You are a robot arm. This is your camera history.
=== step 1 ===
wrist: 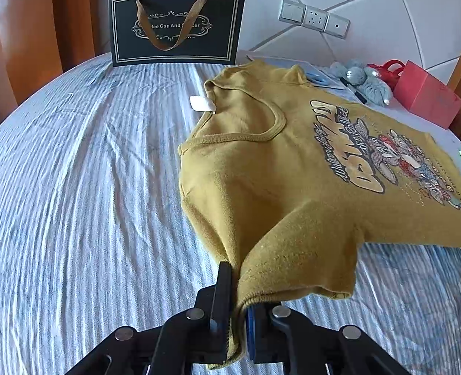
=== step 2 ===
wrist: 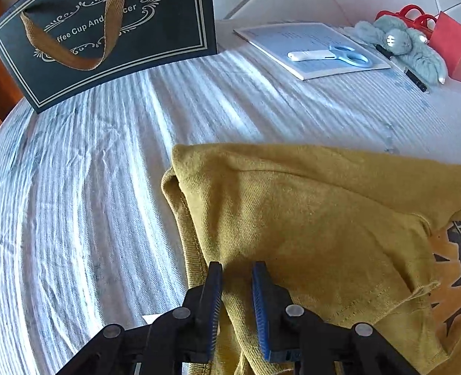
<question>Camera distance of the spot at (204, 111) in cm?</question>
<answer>about 19.9 centimetres</answer>
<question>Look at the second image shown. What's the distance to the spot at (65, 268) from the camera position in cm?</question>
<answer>about 13.3 centimetres</answer>
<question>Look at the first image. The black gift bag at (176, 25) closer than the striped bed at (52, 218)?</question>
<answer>no</answer>
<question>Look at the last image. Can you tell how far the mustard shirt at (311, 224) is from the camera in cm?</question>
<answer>about 12.5 centimetres</answer>
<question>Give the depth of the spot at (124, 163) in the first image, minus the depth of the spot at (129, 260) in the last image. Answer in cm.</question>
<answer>9.9 centimetres</answer>
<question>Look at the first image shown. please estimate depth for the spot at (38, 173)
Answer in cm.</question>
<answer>about 21.4 centimetres</answer>
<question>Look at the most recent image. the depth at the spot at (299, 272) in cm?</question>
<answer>about 11.3 centimetres</answer>
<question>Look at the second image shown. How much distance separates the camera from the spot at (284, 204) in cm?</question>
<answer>about 13.0 centimetres</answer>
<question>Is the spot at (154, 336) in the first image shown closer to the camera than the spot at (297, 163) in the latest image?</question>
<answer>yes</answer>
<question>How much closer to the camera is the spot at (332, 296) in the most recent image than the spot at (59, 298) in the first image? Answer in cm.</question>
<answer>3.0 centimetres</answer>
